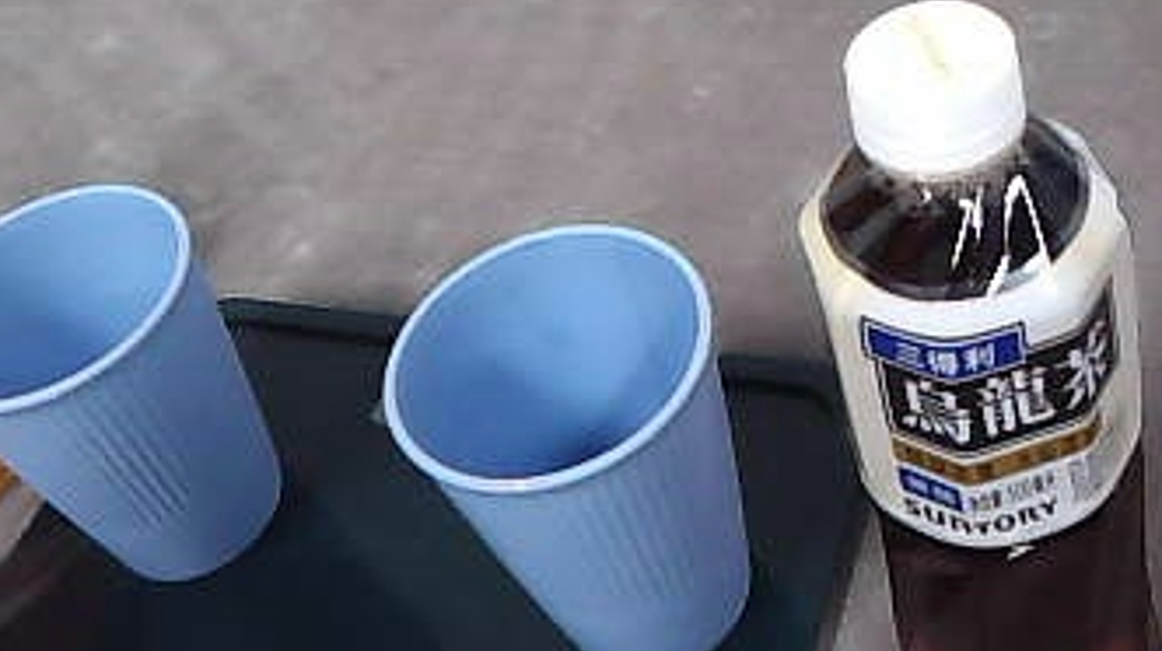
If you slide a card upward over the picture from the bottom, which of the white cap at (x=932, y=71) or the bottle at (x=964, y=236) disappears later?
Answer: the white cap
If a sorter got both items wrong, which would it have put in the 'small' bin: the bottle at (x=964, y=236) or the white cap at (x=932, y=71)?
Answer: the bottle
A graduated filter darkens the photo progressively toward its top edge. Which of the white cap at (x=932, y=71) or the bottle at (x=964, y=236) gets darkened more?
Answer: the white cap
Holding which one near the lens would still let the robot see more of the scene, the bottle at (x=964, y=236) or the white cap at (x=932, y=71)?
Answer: the white cap
